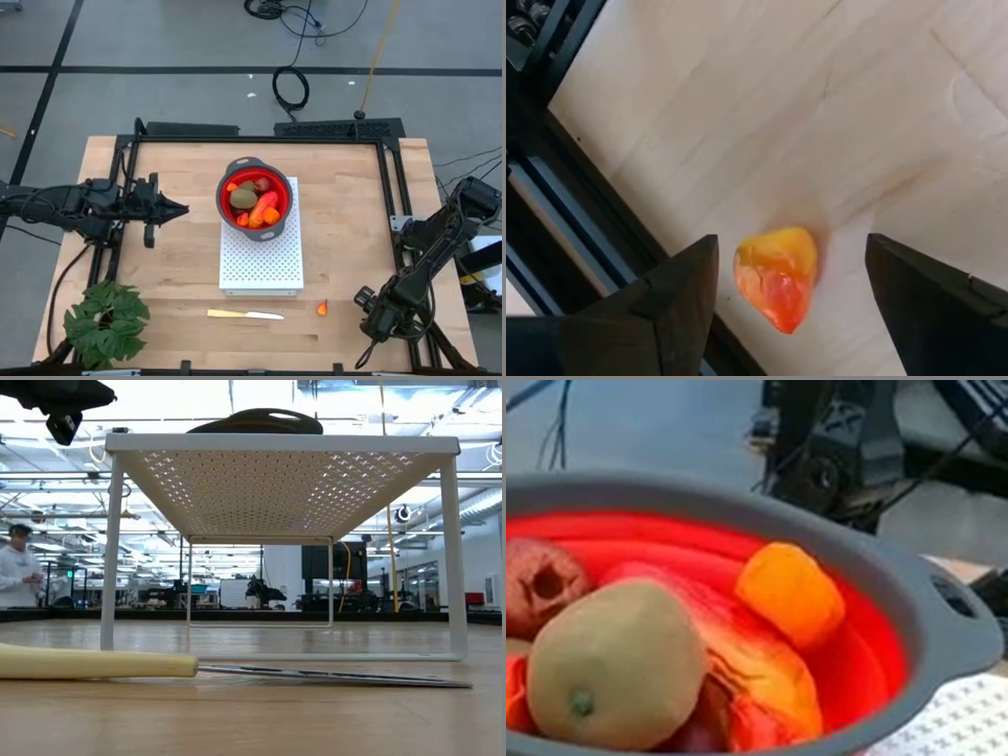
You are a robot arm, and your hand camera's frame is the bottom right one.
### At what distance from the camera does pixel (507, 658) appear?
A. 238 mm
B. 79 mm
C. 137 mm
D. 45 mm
A

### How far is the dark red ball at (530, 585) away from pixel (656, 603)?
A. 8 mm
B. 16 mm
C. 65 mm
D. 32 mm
C

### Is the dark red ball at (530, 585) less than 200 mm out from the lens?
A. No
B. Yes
A

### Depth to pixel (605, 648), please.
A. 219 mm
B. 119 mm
A

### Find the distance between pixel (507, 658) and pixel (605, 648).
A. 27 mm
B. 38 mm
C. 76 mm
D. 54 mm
B

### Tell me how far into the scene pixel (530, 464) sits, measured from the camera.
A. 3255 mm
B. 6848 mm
A

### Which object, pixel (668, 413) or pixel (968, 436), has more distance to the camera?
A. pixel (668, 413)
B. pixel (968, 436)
A

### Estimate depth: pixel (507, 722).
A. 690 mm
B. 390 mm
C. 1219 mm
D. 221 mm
D

